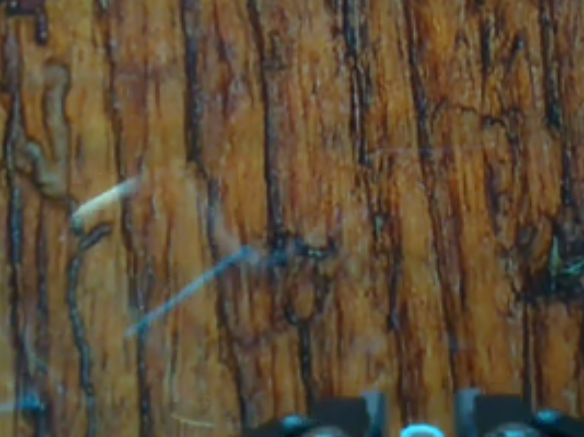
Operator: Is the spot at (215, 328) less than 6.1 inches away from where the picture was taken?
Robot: no
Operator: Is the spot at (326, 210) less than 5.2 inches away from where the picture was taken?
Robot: no
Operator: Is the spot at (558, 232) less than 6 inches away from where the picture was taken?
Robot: no
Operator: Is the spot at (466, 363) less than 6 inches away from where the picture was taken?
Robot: no
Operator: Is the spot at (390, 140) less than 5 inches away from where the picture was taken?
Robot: no
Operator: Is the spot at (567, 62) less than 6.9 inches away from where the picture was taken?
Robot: no
